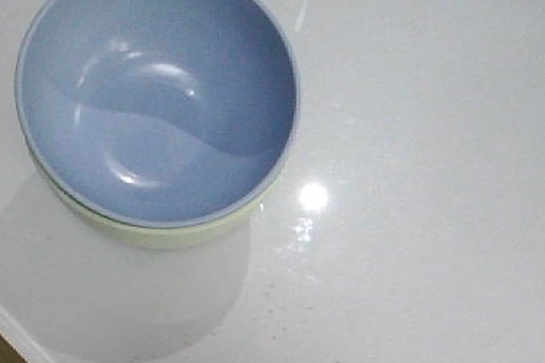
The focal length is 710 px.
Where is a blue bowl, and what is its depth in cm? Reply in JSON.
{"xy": [157, 89], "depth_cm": 38.9}
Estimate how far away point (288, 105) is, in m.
0.35
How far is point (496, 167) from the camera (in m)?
0.42
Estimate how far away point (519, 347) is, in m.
0.38
